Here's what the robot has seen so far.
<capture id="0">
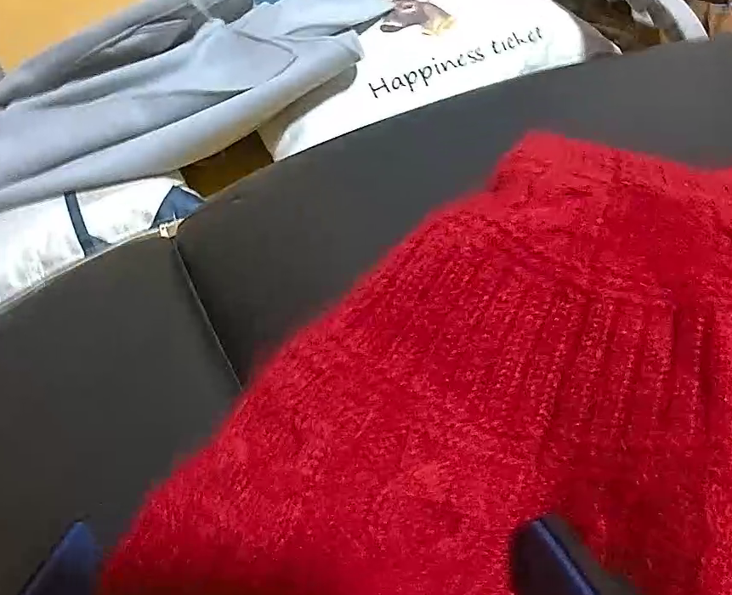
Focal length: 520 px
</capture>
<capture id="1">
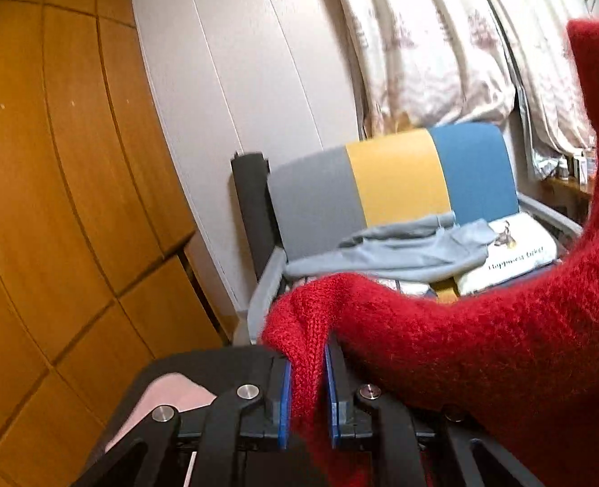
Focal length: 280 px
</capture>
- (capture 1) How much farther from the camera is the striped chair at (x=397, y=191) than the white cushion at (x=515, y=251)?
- 11.9 inches
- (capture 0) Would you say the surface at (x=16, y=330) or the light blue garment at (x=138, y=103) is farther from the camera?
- the light blue garment at (x=138, y=103)
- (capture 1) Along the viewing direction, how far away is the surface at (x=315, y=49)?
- 44.3 inches
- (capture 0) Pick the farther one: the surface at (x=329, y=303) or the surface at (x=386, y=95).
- the surface at (x=386, y=95)
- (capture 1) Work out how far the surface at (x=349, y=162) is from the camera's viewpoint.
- 44.4 inches
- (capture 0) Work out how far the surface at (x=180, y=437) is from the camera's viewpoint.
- 5.5 inches
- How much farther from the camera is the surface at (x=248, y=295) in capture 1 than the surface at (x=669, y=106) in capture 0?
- 56.3 inches
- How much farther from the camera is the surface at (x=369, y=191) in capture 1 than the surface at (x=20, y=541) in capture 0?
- 39.4 inches
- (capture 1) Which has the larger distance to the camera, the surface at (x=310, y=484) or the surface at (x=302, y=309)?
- the surface at (x=310, y=484)
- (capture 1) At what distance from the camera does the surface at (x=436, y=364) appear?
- 2.4 inches
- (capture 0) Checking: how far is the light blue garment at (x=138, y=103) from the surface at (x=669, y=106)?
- 18.3 inches
